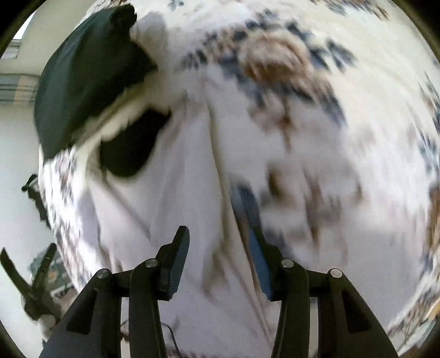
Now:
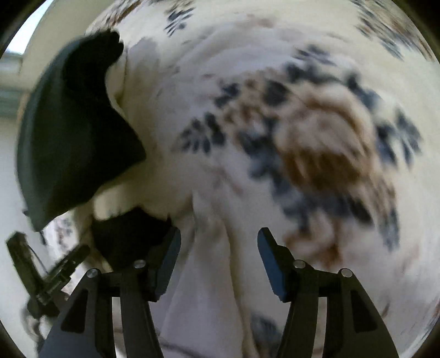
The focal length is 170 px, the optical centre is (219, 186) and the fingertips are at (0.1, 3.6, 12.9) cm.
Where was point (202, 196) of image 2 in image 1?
[193, 92]
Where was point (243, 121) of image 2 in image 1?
[219, 51]
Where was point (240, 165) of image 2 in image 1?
[217, 73]
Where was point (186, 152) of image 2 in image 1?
[183, 71]
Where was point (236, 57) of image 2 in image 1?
[217, 19]
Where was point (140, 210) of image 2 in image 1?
[149, 111]
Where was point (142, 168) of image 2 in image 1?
[153, 84]
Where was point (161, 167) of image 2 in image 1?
[166, 81]
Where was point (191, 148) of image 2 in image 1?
[186, 68]
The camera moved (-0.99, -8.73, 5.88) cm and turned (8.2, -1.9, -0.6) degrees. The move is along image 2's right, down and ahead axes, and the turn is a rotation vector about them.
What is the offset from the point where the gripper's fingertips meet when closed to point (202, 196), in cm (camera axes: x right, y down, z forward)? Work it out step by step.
In image 1: (193, 92)
Lens distortion: too large to triangulate
Depth ~ 12.5 cm
Right of the camera = (x - centre x) * depth / focal length = (202 - 219) * 12.5 / 170 = -1.2 cm
Down from the camera = (y - centre y) * depth / focal length = (196 - 186) * 12.5 / 170 = 0.7 cm
From the fingertips = (right, down, depth) - fingertips = (-1.2, 0.7, 12.5) - (0.1, 3.6, 12.9) = (-1.3, -2.9, -0.4) cm
Between the fingers? no
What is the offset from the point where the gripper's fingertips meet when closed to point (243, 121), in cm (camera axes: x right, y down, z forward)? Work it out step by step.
In image 1: (219, 51)
Lens distortion: too large to triangulate
Depth ~ 11.3 cm
Right of the camera ~ 1.8 cm
Down from the camera ~ -4.6 cm
From the fingertips = (right, down, depth) - fingertips = (1.8, -4.6, 11.3) - (0.1, 3.6, 12.9) = (1.7, -8.2, -1.6) cm
Between the fingers? no
